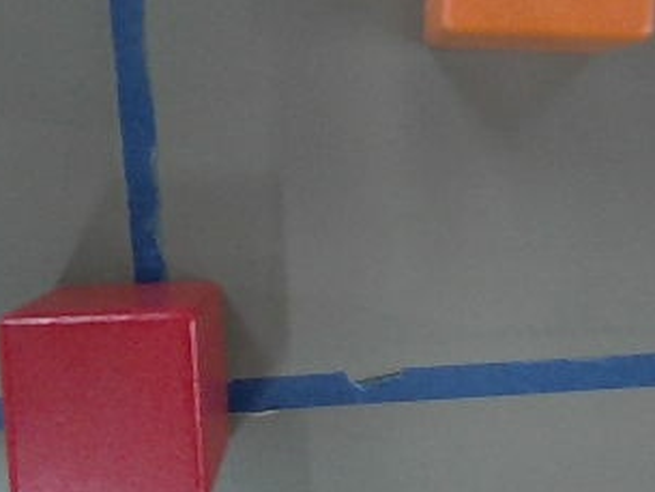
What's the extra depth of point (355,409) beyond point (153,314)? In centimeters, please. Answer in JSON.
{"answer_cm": 5.3}
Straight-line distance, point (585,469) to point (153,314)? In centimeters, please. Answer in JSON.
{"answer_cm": 13.8}
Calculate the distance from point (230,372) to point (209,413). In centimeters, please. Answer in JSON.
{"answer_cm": 3.7}
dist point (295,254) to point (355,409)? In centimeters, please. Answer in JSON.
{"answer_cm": 4.9}
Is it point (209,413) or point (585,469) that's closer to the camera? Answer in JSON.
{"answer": "point (209,413)"}
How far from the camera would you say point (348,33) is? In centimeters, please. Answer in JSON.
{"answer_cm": 27.7}
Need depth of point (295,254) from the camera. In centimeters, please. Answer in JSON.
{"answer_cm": 28.4}
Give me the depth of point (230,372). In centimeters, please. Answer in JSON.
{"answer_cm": 28.8}
